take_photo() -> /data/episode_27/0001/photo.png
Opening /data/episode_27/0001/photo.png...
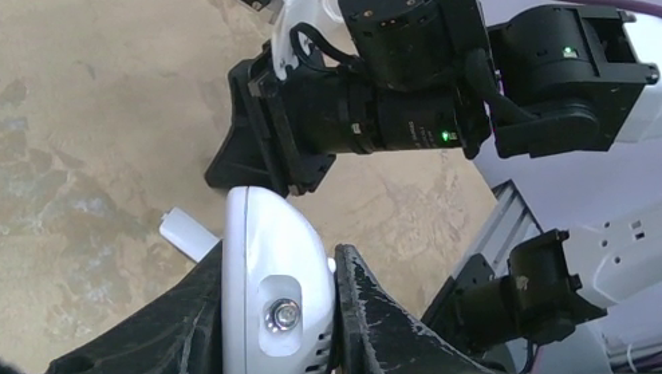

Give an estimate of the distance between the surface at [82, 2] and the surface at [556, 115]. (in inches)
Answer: ~14.1 inches
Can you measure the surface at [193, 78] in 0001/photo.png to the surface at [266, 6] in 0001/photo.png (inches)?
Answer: ~6.5 inches
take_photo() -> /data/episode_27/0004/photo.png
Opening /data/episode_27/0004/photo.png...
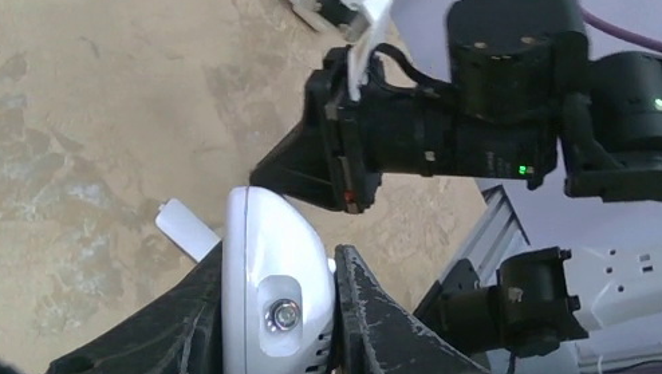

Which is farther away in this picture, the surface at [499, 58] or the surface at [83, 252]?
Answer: The surface at [83, 252]
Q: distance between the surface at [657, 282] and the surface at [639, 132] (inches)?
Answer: ~8.8 inches
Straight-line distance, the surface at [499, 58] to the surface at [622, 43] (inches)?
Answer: ~21.1 inches
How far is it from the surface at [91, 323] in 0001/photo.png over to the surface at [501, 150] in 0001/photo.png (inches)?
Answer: ~10.3 inches
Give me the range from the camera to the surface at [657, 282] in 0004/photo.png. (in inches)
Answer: ~18.6 inches
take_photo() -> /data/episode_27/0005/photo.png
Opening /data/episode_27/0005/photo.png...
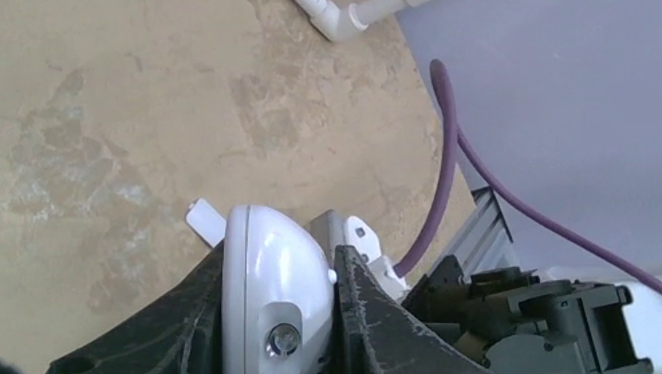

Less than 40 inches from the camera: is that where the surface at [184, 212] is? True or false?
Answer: True
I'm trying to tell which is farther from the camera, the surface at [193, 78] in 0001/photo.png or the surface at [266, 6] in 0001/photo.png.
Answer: The surface at [193, 78] in 0001/photo.png
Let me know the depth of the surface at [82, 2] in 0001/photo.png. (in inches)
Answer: ~17.3 inches
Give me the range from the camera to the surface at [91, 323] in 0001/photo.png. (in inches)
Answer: ~13.6 inches
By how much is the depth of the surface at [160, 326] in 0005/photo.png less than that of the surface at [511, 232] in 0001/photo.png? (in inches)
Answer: 28.0 inches
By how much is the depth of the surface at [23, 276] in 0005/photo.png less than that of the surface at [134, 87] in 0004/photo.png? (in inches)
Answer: 2.5 inches
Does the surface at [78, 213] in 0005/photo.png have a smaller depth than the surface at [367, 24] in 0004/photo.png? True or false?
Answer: False
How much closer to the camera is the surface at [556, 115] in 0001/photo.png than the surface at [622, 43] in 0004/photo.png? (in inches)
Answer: 16.1 inches
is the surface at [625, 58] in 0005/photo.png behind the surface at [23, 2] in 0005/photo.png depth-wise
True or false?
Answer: True
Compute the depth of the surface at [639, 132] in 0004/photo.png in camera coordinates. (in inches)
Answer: ~12.0 inches
